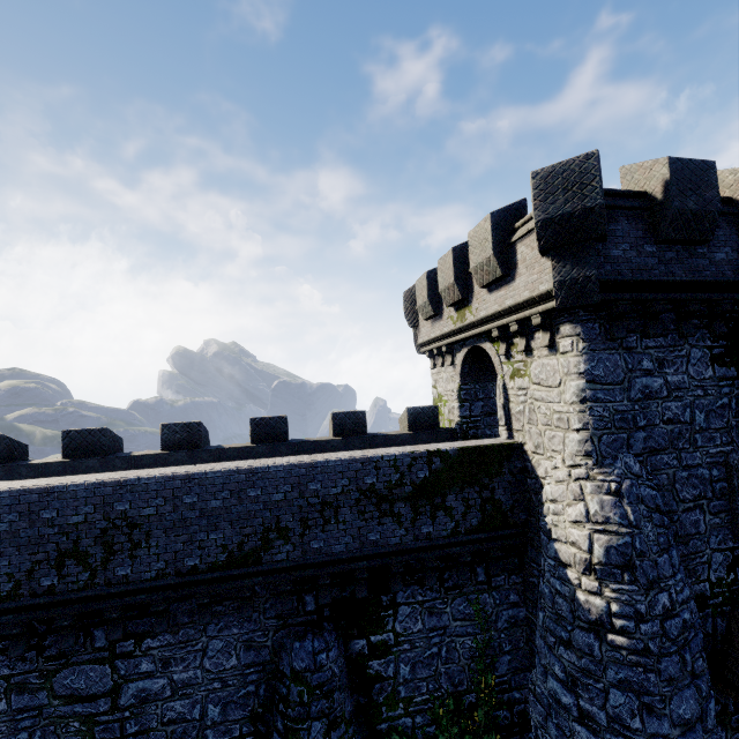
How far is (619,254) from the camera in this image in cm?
836

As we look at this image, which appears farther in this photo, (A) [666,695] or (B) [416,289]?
(B) [416,289]

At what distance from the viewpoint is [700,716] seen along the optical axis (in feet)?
24.9

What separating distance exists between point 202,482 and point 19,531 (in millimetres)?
3939

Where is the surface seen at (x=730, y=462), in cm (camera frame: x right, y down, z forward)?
(889, 229, 910)

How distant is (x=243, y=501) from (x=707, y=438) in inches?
457

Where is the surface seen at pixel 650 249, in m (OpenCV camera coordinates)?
(6.50, -2.76, 8.54)

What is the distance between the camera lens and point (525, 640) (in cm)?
1109

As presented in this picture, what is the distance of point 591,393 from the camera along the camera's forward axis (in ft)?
28.2

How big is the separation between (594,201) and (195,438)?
44.4 feet

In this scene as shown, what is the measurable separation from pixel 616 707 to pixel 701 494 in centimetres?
509

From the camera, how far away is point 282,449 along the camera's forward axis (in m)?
13.4

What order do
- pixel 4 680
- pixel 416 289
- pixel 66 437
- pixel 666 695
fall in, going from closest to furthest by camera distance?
pixel 666 695 → pixel 4 680 → pixel 66 437 → pixel 416 289

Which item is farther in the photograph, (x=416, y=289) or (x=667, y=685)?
(x=416, y=289)

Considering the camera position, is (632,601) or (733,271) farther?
(733,271)

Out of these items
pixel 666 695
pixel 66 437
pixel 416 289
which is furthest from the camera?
pixel 416 289

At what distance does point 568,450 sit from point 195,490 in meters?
9.23

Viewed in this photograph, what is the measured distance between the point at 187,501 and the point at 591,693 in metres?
10.1

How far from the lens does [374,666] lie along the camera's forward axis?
10148 mm

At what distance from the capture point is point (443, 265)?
13.5 metres

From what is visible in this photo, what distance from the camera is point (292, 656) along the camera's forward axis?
30.5ft

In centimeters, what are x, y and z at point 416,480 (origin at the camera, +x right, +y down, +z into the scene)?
(129, 308, 1023)

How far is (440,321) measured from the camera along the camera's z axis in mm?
15336
